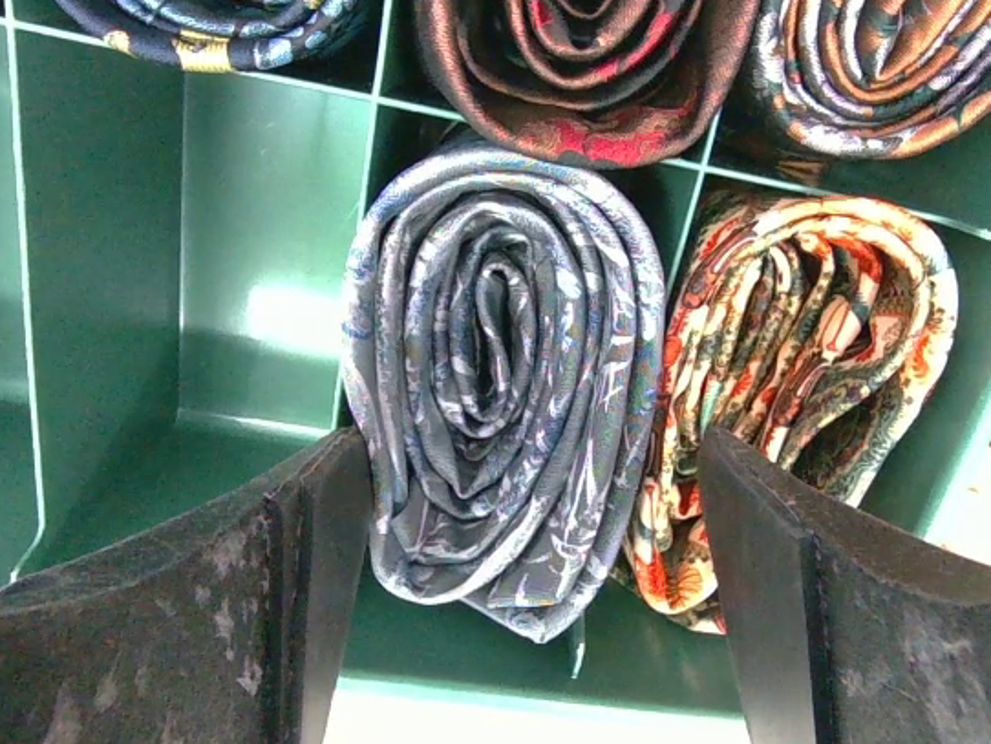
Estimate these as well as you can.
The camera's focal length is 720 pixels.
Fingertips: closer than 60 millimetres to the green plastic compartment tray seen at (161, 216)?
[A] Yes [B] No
[B]
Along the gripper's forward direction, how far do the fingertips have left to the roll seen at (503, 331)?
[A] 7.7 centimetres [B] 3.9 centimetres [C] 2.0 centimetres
[C]
